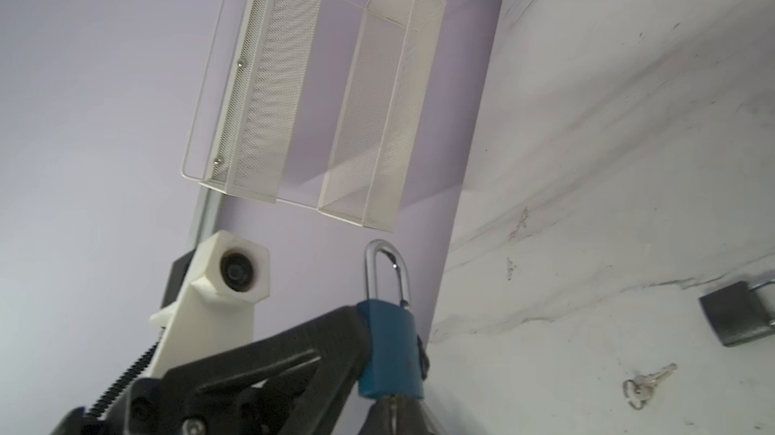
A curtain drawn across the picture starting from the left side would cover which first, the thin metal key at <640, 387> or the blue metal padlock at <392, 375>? the blue metal padlock
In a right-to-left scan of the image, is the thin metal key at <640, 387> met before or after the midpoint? before
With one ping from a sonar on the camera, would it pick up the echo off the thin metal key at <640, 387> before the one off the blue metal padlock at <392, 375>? no
